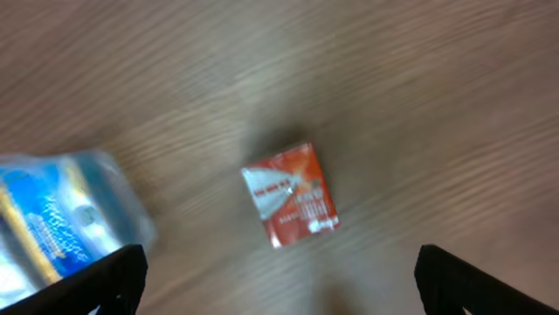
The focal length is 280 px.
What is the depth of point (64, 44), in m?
0.274
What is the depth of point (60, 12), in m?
0.269
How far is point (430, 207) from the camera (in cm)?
30.8
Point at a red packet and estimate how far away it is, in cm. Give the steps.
Location: (284, 178)
Endpoints: (259, 210), (325, 184)
Span in pixels = √((325 − 259)² + (210 − 184)²) = 71 px
Actual span ≈ 6.8 cm
Depth = focal length × actual span / span in pixels = 280 × 6.8 / 71 = 26.8 cm
